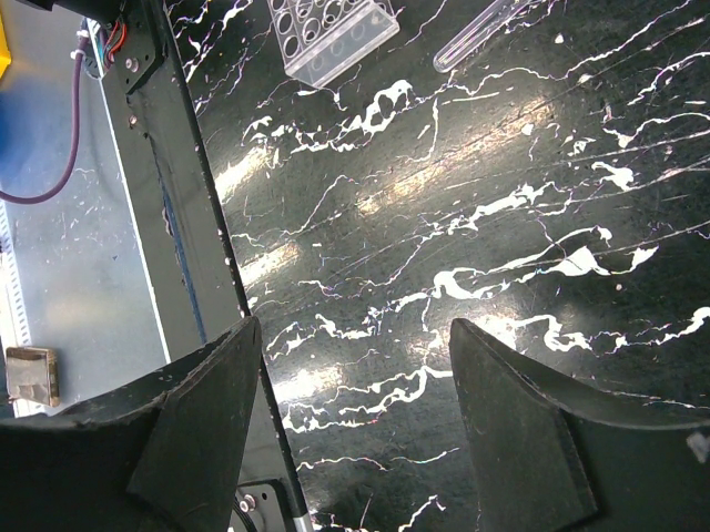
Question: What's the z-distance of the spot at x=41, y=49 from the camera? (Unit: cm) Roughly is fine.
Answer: approx. 58cm

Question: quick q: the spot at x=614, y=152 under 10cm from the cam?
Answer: no

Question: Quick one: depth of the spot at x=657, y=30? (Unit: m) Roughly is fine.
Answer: approx. 0.21m

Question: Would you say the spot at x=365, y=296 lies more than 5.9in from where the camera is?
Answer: yes

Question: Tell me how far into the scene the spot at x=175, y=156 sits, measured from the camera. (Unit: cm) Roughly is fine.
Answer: approx. 42cm

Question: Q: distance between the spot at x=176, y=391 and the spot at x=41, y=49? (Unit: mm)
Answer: approx. 717mm

